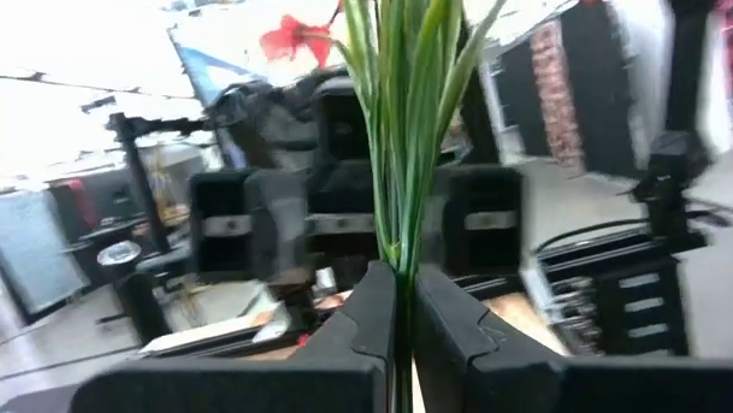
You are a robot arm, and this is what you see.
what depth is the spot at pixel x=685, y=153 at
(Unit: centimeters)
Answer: 53.7
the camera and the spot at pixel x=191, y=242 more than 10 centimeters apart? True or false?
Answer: true
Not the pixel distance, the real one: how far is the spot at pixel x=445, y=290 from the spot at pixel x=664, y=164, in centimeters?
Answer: 62.8
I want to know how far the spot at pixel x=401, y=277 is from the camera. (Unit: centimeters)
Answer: 9.7
